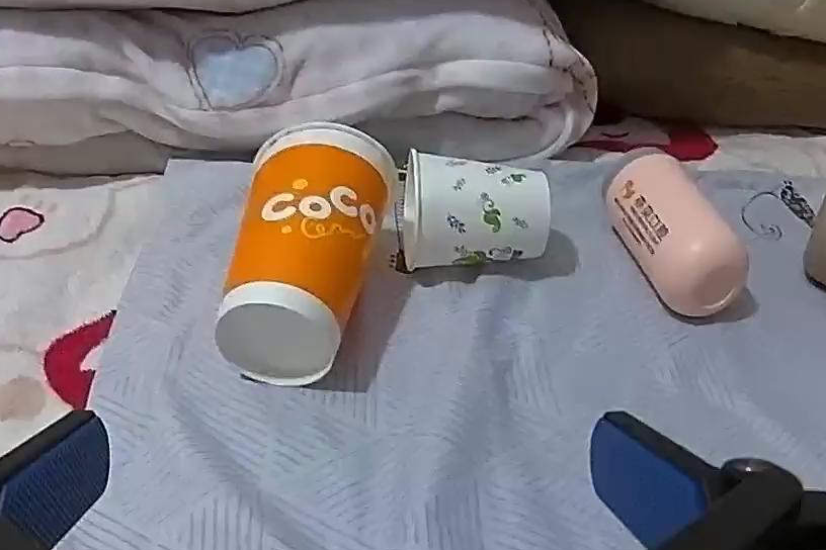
Viewing this photo the right way up, on which side of the white leaf-print paper cup at (464, 213) does the orange COCO cup at (323, 181) appear: right or left?
Answer:
left
Suppose a coordinate system puts the white leaf-print paper cup at (464, 213) at a higher x than the orange COCO cup at (323, 181). Toward which image side, left or right, does x increase?
Answer:
right
